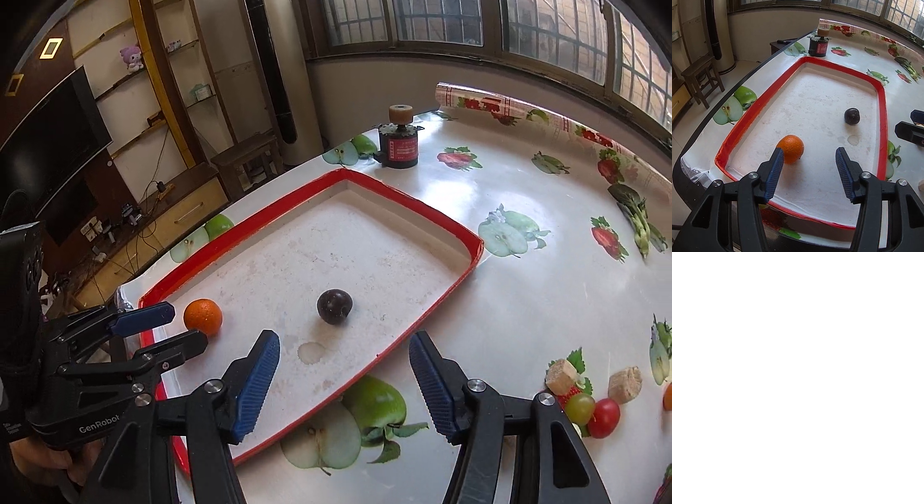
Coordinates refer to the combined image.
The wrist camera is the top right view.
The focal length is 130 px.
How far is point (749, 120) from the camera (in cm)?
17.8
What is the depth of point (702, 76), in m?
1.429
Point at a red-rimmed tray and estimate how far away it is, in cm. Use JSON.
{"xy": [882, 113], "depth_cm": 21.7}
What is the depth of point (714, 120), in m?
0.168
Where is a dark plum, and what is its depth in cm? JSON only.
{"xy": [852, 116], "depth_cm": 20.0}
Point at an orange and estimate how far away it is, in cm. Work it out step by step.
Location: (791, 149)
Edges: (785, 136), (797, 160)
Span in the image = √((797 - 785)² + (160 - 136)²) = 27 px
True span ≈ 3.2 cm
Depth = focal length × true span / span in the image = 130 × 3.2 / 27 = 15.4 cm
